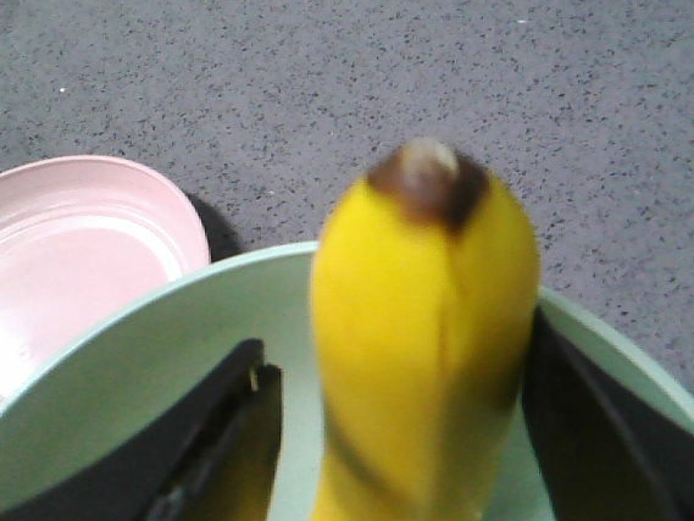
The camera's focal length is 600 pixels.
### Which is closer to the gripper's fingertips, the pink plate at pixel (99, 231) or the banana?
The banana

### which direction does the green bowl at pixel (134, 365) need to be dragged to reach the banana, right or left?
Right

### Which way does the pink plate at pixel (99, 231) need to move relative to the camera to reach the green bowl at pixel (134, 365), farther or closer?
Closer

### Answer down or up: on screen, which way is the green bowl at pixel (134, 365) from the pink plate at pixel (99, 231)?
Down

